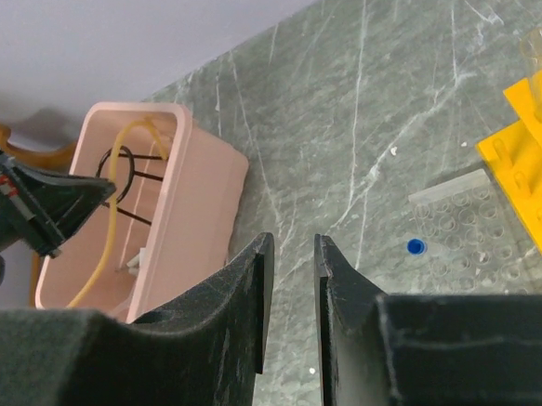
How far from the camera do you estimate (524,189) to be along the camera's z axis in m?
0.34

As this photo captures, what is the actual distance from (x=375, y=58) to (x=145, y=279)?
36.8 cm

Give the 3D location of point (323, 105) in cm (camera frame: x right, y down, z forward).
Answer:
(6.8, -12.7, 51.7)

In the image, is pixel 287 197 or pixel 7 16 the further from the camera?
pixel 7 16

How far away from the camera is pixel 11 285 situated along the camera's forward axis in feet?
2.59

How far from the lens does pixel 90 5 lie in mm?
548

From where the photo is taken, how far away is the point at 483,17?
409mm

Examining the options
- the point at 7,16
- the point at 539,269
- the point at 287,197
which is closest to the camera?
the point at 539,269

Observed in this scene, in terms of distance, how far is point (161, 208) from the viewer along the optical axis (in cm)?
44.2

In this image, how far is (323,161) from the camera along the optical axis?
1.640 feet

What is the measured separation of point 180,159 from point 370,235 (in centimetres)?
22.5

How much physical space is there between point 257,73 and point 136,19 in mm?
183

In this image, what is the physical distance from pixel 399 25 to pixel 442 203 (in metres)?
0.23

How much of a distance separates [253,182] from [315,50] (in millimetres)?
199

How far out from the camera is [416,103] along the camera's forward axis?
1.439 ft

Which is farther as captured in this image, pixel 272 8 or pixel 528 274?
pixel 272 8

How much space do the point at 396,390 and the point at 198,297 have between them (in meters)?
0.06

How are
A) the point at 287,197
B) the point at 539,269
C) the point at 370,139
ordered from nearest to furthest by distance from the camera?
the point at 539,269, the point at 370,139, the point at 287,197

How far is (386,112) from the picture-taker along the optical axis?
46.0 centimetres

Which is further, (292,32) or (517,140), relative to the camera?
(292,32)

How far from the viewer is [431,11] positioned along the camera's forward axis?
0.45 m

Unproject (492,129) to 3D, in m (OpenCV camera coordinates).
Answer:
(0.223, -0.074, 0.385)

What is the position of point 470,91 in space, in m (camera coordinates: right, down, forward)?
(0.211, -0.118, 0.404)
